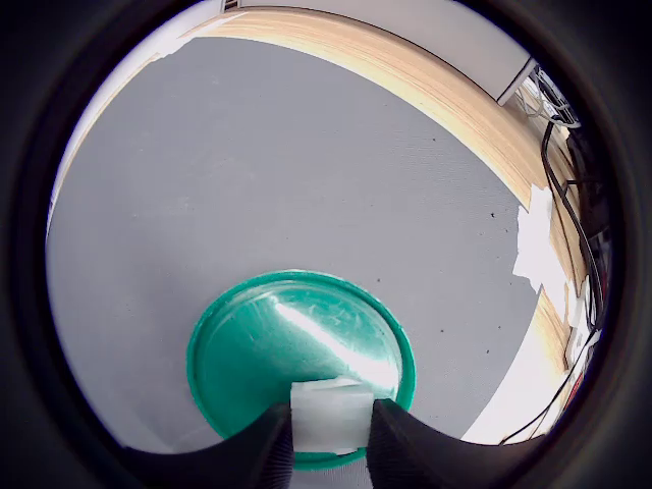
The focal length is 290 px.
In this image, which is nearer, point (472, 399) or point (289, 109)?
point (472, 399)

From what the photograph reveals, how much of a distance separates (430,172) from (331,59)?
9.6 centimetres

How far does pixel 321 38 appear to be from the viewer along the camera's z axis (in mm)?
144

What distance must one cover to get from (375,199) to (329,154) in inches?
1.09

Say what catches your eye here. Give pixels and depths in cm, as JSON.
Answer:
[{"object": "green lid", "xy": [274, 345], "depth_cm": 9.5}, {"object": "white terminal", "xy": [328, 417], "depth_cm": 7.2}]

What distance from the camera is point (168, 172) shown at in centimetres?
10.9

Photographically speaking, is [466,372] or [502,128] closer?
[466,372]

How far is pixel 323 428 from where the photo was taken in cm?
7.1

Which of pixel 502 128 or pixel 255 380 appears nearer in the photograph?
pixel 255 380

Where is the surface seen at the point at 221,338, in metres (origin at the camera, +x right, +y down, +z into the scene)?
(-0.038, 0.031, 0.093)

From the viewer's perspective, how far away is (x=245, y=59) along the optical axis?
0.131 m

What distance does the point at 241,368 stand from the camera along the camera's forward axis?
9.1 centimetres

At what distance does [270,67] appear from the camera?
0.130 m

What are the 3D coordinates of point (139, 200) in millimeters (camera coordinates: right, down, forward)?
(-92, -26, 104)

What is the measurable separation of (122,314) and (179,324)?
0.123 feet

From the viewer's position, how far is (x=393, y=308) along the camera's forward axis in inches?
4.15

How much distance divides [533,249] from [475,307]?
0.062 m

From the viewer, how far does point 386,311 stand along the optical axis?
9.9 cm
